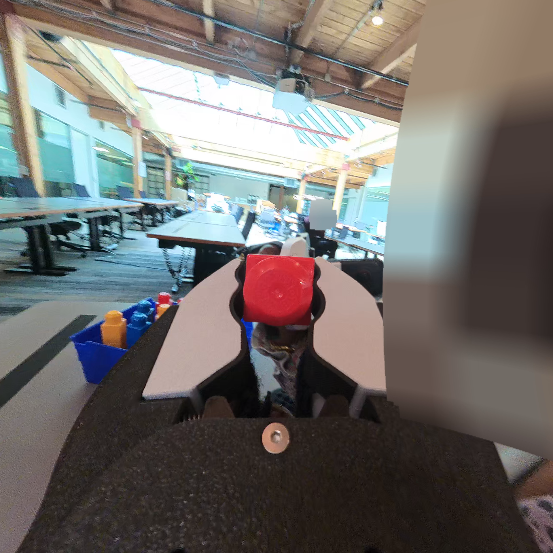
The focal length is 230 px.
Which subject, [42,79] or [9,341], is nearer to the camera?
[9,341]

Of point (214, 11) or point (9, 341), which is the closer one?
point (9, 341)

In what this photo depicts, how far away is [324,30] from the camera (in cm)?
315.1

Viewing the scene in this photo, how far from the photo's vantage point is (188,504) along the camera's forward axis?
4.1cm

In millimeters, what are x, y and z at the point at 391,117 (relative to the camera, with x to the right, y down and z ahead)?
(2072, -2859, 4168)

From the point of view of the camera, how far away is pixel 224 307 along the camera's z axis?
0.299ft

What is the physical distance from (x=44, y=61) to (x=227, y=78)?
3.292 meters

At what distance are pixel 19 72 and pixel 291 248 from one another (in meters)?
5.221

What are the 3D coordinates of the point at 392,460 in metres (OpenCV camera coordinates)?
(0.023, 0.037, 0.046)

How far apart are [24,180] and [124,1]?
8.815ft

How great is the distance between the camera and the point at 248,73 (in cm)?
362.7

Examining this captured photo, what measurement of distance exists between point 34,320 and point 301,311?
2.760 ft

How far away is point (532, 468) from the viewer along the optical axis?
0.209 m

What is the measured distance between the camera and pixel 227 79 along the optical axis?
3.654m

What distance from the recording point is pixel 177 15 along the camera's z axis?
10.412 feet

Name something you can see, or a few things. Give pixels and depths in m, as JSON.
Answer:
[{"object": "tabletop", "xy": [30, 419], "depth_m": 0.366}, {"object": "blue bin", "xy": [92, 353], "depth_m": 0.412}]

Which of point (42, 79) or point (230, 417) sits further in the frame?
point (42, 79)

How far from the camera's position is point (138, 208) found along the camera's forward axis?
4.668m
